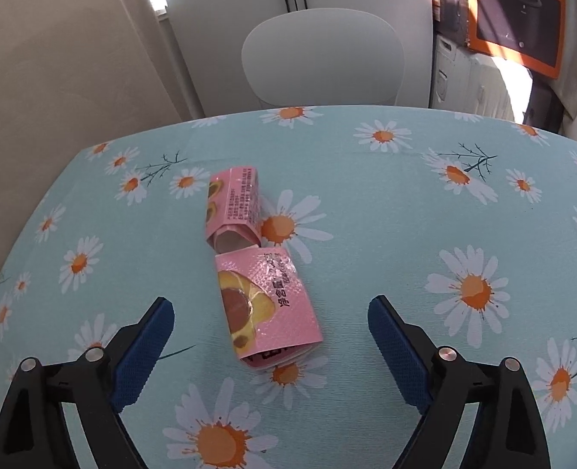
The camera sees the surface at (x=223, y=210) at a depth of 0.147 m.
The camera is separated from the crumpled pink snack wrapper at (x=269, y=311) by 0.112 m.
The camera is separated from the surface at (x=412, y=239) by 0.152 m.
The estimated depth of the surface at (x=288, y=44) from the camera is 0.510 m.
Of the surface at (x=229, y=387) and the surface at (x=224, y=213), the shallower in depth is the surface at (x=229, y=387).
The range offset of the surface at (x=348, y=48) beyond the surface at (x=84, y=69) is 0.180 m.
